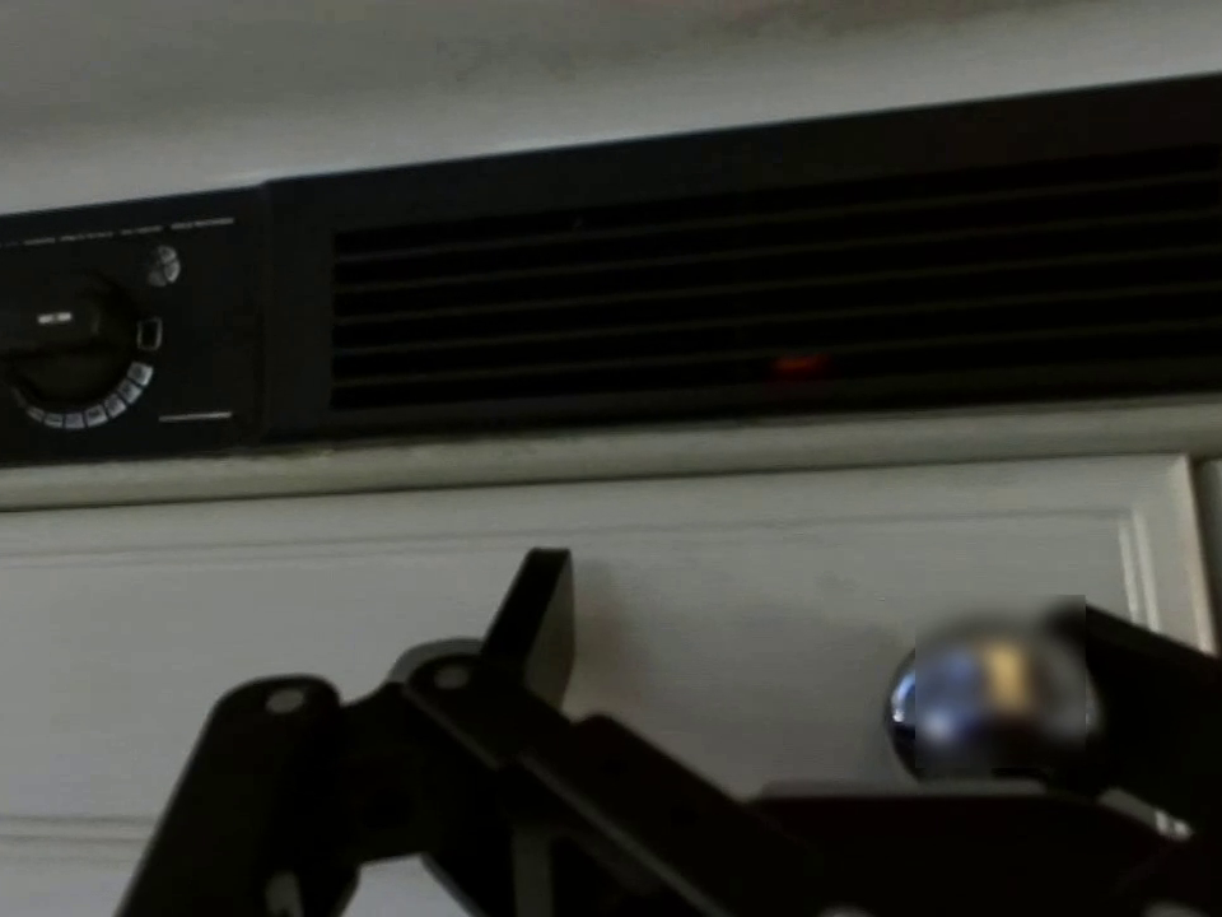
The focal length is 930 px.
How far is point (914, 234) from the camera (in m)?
0.153
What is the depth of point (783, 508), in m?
0.162
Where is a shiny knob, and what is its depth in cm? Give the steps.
Location: (988, 704)
Endpoints: (888, 694), (1102, 702)
Span in the image = sqrt((1102 - 888)**2 + (702 - 694)**2) = 214 px
Physical span ~ 3.1 cm
Depth = focal length * physical span / span in the image = 930 * 3.1 / 214 = 13.5 cm
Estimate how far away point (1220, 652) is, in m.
0.149
